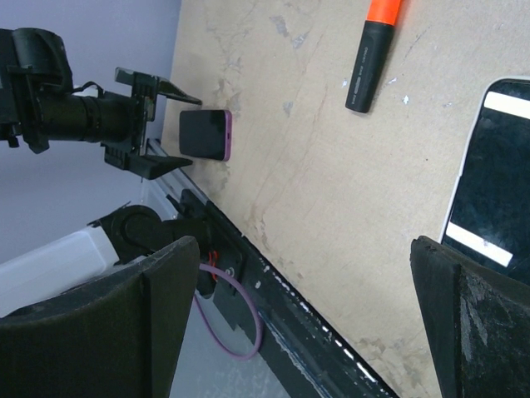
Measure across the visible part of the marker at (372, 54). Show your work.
Actual span ≈ 2.5 cm
Opposite edges: (358, 51), (386, 58)
Apparent span = √((386 − 358)² + (58 − 51)²) = 29 px
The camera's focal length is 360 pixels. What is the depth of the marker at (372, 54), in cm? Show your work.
Depth = focal length × actual span / apparent span = 360 × 2.5 / 29 = 31.0 cm
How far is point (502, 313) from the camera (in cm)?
8.0
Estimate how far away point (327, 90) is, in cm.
35.7
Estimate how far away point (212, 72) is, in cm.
52.2
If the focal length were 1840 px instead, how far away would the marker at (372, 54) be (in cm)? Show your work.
Depth = focal length × actual span / apparent span = 1840 × 2.5 / 29 = 158.6 cm
